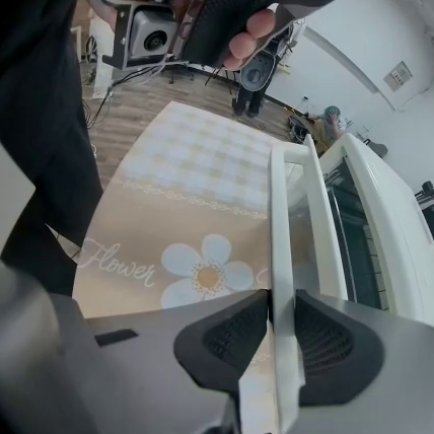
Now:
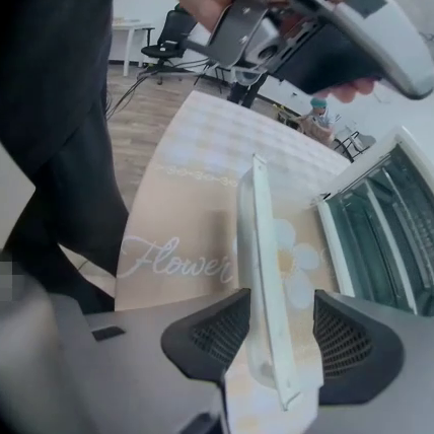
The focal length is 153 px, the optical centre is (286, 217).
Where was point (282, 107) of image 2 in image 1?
[293, 111]
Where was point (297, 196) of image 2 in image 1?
[249, 210]
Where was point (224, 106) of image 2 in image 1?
[197, 116]
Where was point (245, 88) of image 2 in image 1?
[253, 91]
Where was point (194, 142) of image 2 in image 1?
[153, 156]
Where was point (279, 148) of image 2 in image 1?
[245, 158]
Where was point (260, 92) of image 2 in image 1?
[269, 94]
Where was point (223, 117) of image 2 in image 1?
[192, 127]
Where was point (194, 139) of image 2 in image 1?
[155, 153]
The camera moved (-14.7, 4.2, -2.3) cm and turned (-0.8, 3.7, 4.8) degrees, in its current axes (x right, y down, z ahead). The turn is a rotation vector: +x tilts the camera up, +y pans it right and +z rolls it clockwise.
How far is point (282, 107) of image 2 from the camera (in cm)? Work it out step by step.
Match in image 1: (293, 111)
Lens distortion: too large to triangulate
Estimated depth: about 276.1 cm
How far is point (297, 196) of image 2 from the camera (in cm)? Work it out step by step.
Match in image 1: (249, 210)
Lens distortion: small
With the camera's turn undone = (249, 210) rotated by (0.8, -3.7, -4.8) degrees = (238, 211)
Shift in x = 238 - 297 = -59 px
Pixels from centre = 238 - 286 = -48 px
Depth = (focal length * move right - pixels from centre * move ahead) / shift = (153 * (-14.7) - (-48) * (-2.3)) / (-59) = (-2249.1 - 110.4) / (-59) = -2359.5 / (-59) = 40.0 cm
